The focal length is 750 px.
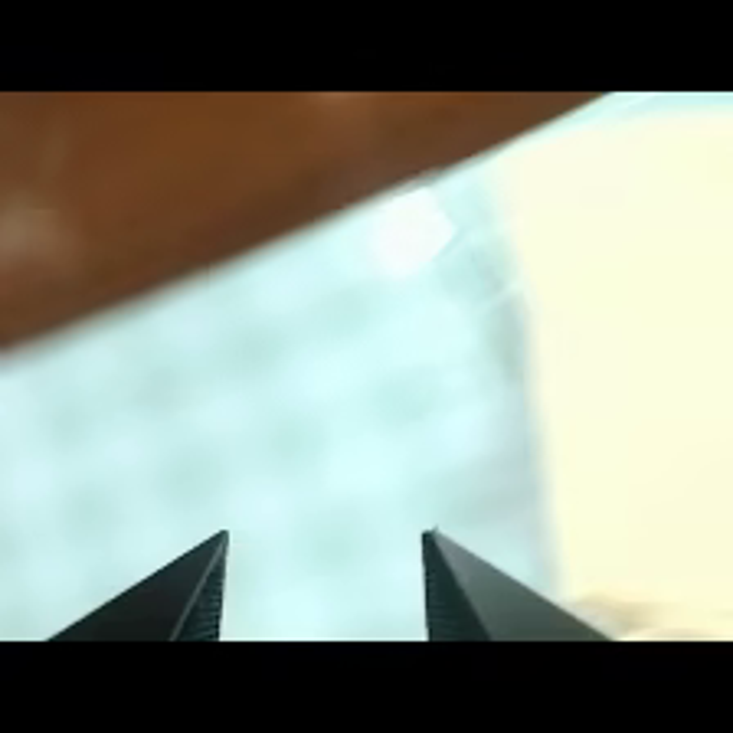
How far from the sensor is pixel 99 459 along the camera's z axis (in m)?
0.522

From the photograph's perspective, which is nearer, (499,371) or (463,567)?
(463,567)

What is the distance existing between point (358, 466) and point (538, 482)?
0.356 feet

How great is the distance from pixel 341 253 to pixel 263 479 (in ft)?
0.541

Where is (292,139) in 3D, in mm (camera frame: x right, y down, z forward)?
(-19, -203, 567)

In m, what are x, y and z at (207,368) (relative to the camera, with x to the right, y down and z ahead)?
(-0.077, -0.027, 0.525)

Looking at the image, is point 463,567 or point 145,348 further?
point 145,348

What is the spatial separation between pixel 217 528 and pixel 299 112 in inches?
12.56

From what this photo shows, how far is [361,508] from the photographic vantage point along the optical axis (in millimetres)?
463

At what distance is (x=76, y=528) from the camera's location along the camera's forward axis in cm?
50.9

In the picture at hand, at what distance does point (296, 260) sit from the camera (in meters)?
0.529

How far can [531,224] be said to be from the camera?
47.3 centimetres

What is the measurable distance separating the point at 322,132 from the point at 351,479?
0.269 meters

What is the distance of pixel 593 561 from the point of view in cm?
41.5

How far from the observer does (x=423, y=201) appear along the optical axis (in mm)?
504

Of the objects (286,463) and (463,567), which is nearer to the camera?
(463,567)

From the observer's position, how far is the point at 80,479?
52.1cm

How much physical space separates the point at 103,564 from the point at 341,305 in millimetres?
236

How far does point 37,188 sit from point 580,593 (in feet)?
1.705

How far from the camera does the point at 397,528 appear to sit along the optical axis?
0.453 metres

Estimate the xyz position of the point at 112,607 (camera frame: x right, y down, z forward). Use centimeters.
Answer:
(-3.9, 3.8, 14.4)
